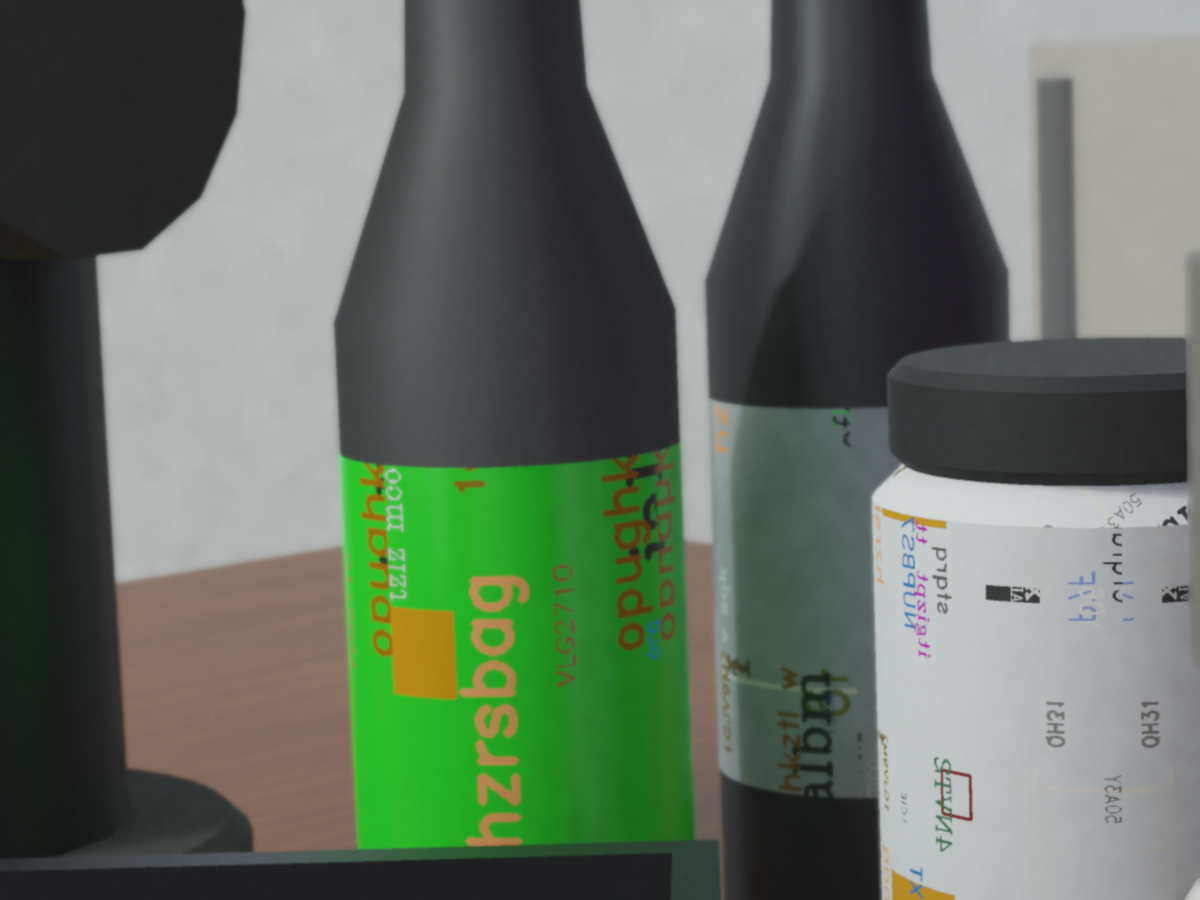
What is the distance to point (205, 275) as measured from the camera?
289.7 centimetres

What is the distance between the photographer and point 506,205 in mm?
484

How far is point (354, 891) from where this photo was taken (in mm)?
427

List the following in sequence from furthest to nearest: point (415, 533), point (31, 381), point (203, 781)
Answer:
point (203, 781) → point (31, 381) → point (415, 533)

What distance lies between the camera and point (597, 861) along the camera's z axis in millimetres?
425

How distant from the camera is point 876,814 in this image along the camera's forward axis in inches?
21.96

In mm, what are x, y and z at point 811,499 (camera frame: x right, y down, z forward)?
(40, 9, 553)

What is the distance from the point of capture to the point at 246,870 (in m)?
0.43

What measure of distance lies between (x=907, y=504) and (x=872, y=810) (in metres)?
0.16

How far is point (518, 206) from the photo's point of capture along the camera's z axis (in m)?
0.48

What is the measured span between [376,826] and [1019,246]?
2163mm

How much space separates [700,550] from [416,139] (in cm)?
62.1

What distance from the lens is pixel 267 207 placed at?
2864 mm

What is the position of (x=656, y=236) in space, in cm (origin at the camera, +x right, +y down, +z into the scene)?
(5.3, -20.0, 273.0)

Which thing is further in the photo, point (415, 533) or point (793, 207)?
point (793, 207)

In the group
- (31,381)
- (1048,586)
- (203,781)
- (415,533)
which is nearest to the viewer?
(1048,586)

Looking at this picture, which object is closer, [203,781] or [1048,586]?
[1048,586]

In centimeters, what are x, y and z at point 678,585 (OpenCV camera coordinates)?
(1.4, 2.4, 50.6)

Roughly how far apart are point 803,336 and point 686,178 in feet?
7.14

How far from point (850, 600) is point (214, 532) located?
2419mm

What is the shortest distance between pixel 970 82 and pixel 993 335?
208.8 centimetres

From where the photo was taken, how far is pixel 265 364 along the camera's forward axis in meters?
2.89

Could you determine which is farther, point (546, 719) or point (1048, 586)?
point (546, 719)
